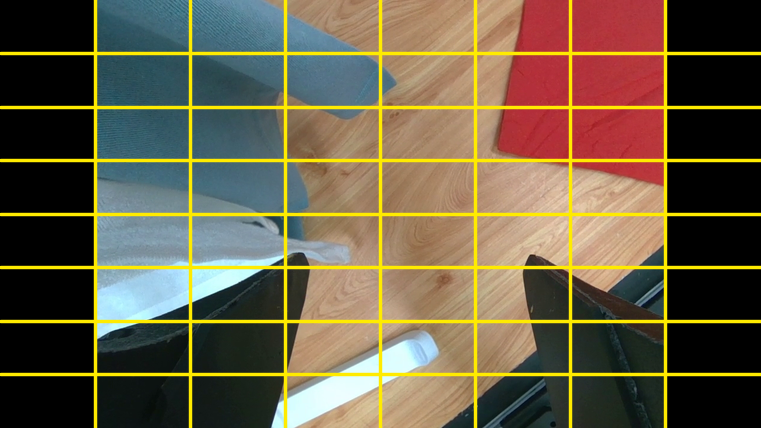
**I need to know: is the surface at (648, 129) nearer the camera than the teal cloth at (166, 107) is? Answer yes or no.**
no

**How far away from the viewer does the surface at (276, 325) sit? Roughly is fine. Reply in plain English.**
Relative to the camera, the surface at (276, 325) sits at a depth of 12 cm.

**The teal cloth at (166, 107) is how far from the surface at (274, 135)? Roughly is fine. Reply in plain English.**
The direct distance between the surface at (274, 135) and the teal cloth at (166, 107) works out to 12 cm.

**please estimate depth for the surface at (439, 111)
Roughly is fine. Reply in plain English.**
The range from the camera to the surface at (439, 111) is 37 cm.

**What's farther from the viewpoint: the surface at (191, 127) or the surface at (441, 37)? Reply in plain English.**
Comparing the surface at (191, 127) with the surface at (441, 37), the object at greater depth is the surface at (441, 37).

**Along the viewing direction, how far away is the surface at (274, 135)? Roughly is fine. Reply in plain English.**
In camera coordinates, the surface at (274, 135) has a depth of 28 cm.

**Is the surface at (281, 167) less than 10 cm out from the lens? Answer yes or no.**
no

